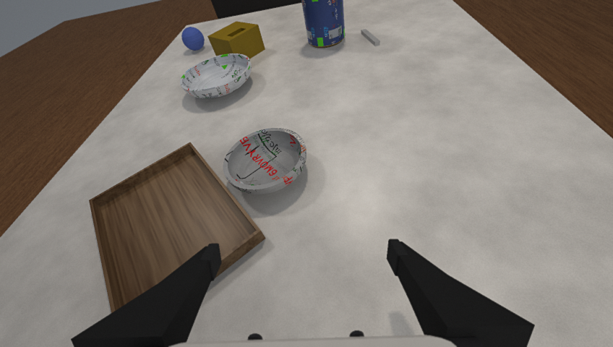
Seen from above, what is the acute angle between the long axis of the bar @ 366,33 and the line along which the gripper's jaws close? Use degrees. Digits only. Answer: 78
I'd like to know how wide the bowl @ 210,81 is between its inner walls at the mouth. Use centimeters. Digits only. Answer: 10.4
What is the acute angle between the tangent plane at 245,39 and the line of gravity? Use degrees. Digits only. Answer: 0
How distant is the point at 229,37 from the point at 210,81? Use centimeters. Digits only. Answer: 8.0
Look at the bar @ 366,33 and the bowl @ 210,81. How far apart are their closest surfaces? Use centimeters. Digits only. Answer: 19.9
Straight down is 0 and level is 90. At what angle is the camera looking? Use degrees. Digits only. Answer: 42
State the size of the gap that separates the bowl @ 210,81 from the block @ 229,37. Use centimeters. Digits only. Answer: 1.3
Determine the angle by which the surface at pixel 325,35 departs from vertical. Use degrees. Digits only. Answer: 0
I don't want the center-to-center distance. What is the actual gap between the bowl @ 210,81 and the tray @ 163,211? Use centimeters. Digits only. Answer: 9.1
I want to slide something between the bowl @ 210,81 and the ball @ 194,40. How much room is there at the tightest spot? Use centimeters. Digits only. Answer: 12.8
